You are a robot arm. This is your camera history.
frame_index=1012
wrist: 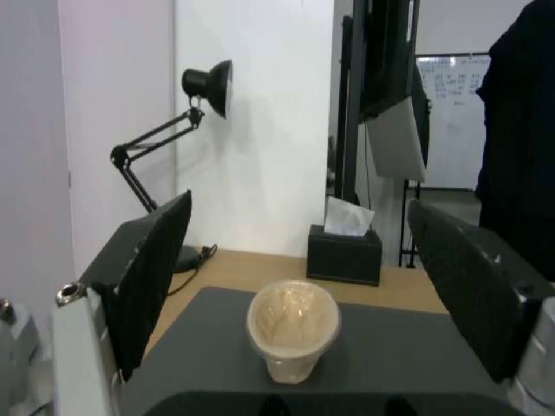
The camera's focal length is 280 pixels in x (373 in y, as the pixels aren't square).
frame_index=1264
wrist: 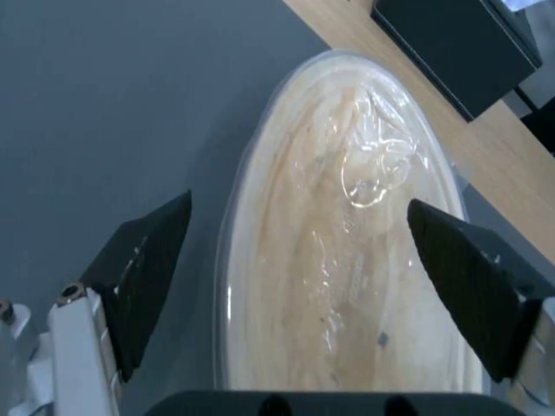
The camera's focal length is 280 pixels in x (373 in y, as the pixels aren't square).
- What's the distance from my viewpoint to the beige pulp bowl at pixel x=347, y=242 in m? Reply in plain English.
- Roughly 0.192 meters from the viewpoint.
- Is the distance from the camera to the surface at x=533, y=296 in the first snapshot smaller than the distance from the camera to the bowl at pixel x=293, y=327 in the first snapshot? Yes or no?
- Yes
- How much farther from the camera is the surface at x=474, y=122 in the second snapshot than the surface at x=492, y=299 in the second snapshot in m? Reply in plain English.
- By about 0.349 meters.
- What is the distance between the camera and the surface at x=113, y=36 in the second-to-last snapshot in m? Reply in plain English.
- The surface at x=113, y=36 in the second-to-last snapshot sits about 0.955 meters away.
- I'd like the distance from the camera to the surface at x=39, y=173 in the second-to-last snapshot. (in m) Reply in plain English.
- I'd estimate 0.925 meters.
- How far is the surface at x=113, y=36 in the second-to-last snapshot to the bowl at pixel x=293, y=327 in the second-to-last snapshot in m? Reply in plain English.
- Approximately 0.944 meters.
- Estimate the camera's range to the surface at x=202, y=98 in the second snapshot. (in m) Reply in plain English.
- That's 0.206 meters.
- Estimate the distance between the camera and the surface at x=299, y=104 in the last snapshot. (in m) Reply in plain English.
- That's 0.153 meters.
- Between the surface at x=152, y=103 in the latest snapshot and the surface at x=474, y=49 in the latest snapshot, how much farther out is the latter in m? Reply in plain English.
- 0.178 meters more distance.
